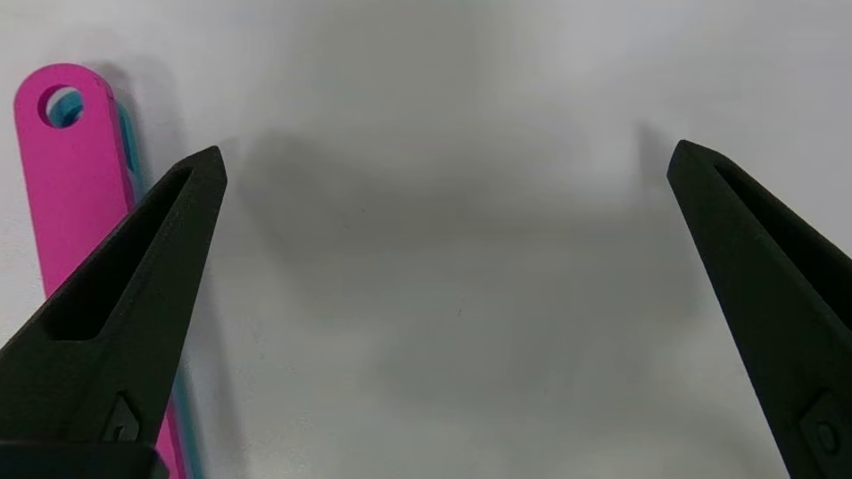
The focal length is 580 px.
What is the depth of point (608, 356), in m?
0.139
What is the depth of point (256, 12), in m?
0.141
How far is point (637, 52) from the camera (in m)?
0.148
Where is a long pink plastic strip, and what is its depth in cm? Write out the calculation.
Location: (79, 188)
Edge pixels: (26, 184), (125, 167)
Size in the image = √((125 - 26)² + (184 - 167)²) = 100 px
Real size ≈ 2.1 cm
Distance from the camera = focal length × real size / size in the image = 580 × 2.1 / 100 = 12.2 cm
